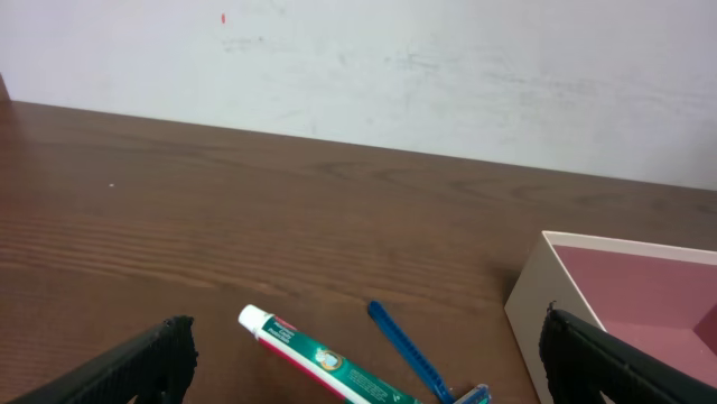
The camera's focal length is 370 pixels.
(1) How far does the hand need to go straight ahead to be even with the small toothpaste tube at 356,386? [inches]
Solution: 4
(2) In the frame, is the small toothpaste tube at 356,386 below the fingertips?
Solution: yes
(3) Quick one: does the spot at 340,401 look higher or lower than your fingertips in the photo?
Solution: lower
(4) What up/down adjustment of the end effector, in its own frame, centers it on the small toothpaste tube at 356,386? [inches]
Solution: down: 6
